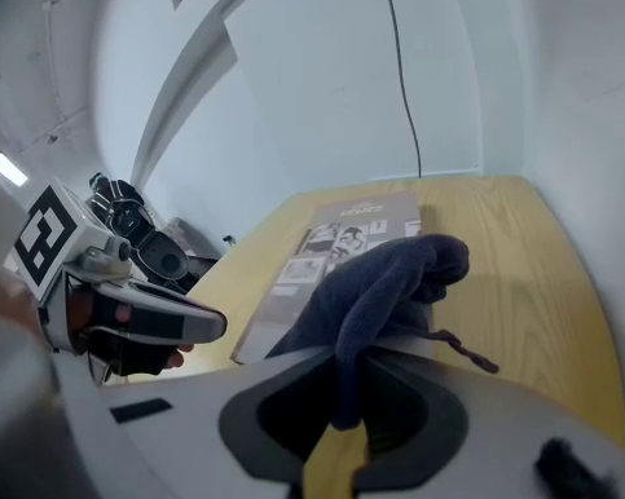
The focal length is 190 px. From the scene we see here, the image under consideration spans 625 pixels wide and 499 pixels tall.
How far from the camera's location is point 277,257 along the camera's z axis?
1.113 ft

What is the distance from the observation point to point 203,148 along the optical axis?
113.8cm

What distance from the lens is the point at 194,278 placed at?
7.124 feet

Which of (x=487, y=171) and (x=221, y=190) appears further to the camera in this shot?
(x=221, y=190)

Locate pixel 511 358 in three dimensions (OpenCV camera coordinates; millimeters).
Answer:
(148, 86, 90)

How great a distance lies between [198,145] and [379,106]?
1209 millimetres

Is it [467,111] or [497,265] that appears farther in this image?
[467,111]

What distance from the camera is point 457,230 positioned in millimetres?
216

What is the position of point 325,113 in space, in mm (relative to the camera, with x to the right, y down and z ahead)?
(27, -417, 527)

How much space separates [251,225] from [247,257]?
3.650ft

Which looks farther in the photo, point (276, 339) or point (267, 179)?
point (267, 179)

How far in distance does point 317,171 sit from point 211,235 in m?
1.715

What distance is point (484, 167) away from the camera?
336mm

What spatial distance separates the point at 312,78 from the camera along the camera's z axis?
470 millimetres

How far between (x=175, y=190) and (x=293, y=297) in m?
2.221

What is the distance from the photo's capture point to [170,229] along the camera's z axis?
2.172 meters

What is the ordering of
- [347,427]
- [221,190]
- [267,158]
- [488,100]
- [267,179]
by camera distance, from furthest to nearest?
1. [221,190]
2. [267,179]
3. [267,158]
4. [488,100]
5. [347,427]

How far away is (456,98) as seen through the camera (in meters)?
0.315

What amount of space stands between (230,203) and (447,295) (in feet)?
4.835

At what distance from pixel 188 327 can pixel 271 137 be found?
28.93 inches

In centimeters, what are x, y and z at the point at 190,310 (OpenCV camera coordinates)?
(-10.1, 4.9, 14.8)

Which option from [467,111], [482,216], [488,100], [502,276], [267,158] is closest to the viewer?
[502,276]

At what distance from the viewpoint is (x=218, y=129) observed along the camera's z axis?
38.23 inches
